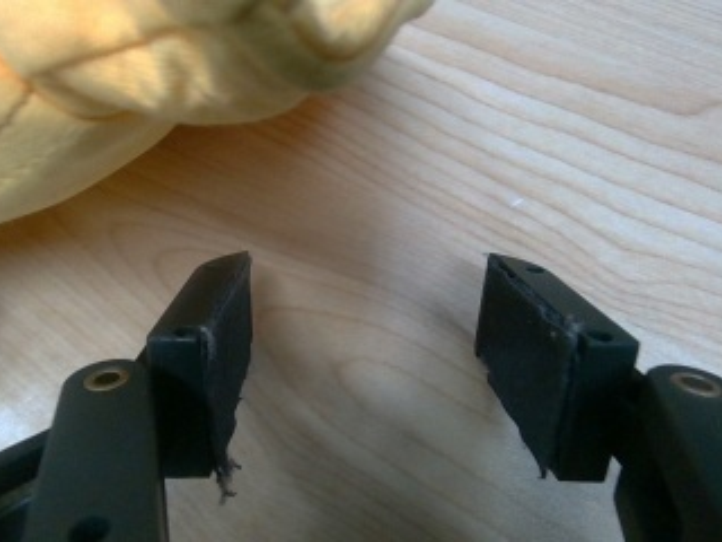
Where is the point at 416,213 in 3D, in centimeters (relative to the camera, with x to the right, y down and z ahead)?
(1.4, -1.5, 12.9)

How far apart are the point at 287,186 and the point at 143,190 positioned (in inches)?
1.50

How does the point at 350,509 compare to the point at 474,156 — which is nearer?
the point at 350,509

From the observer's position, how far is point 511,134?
0.471 feet

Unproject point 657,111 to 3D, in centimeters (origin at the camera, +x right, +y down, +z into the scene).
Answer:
(8.7, -4.7, 15.2)

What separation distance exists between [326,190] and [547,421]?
0.259ft

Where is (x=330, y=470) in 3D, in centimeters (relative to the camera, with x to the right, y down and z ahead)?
(-0.6, 4.0, 9.8)

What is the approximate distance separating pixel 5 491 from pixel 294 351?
6.0 cm

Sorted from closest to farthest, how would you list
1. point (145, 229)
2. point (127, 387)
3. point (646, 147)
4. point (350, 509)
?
point (127, 387), point (350, 509), point (145, 229), point (646, 147)

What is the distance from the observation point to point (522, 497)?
0.099 meters

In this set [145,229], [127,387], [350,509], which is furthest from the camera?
[145,229]

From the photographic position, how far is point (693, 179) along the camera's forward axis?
141mm

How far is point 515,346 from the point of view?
0.274 ft

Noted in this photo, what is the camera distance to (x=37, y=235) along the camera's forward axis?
116mm

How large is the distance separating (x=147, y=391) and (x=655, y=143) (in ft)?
0.487

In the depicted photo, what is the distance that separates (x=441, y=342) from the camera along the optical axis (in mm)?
113

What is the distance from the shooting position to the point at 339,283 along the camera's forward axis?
117mm

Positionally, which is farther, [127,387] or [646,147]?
[646,147]

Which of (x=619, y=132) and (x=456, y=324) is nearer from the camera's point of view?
(x=456, y=324)

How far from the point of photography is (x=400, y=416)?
0.342 feet

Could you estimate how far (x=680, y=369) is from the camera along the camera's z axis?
0.070m

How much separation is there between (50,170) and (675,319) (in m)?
0.131

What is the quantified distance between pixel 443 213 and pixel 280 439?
0.069 m
